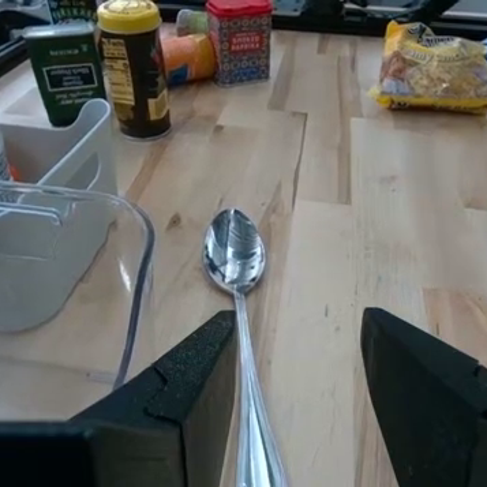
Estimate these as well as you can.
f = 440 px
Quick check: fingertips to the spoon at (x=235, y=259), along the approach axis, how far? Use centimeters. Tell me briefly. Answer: 15.6 cm or so.
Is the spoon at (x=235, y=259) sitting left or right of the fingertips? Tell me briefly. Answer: Left, judging by the image.
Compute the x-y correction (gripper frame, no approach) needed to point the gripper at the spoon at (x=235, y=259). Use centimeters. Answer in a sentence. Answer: It's 2.6 cm to the left and 4.3 cm down in the gripper's frame.
